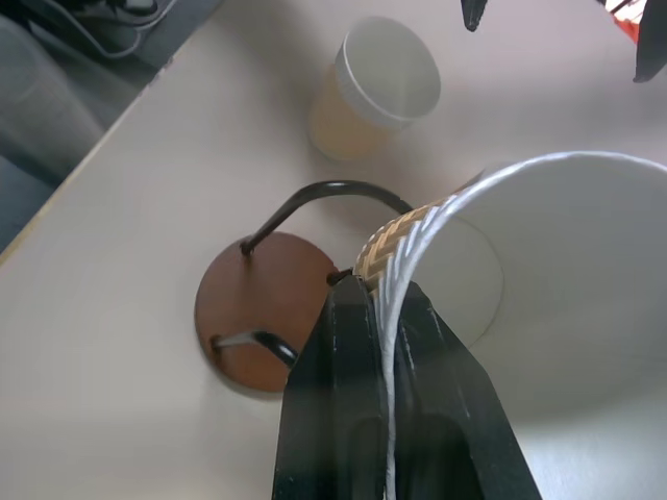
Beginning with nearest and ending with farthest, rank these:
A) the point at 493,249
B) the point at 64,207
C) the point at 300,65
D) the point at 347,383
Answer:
the point at 347,383 → the point at 493,249 → the point at 64,207 → the point at 300,65

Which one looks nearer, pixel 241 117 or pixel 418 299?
pixel 418 299

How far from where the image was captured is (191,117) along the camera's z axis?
29.5cm

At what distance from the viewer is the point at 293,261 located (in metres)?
0.290

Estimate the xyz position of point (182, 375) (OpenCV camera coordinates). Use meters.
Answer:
(-0.087, 0.075, 0.245)

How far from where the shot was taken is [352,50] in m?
0.281

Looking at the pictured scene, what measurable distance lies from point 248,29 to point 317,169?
0.131 m

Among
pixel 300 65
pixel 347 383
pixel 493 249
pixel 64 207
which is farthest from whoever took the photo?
pixel 300 65

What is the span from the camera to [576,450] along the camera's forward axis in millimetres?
108

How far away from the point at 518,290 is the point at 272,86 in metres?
0.264

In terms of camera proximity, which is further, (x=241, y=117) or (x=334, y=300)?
(x=241, y=117)

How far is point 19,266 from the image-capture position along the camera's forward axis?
8.99 inches

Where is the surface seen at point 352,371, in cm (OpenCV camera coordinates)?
(0.4, 1.8, 6.1)

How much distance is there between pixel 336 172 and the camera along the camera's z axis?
0.332 meters

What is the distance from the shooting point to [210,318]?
0.255 m

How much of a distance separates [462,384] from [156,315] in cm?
22.5

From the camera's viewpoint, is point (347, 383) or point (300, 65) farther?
point (300, 65)

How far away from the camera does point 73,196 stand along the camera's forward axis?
25.0 cm

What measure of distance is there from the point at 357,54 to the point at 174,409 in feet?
0.849

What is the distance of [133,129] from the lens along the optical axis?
27.7 cm

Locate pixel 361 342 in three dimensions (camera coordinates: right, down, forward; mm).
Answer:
(5, 15, 65)

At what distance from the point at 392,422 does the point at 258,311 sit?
0.706 ft
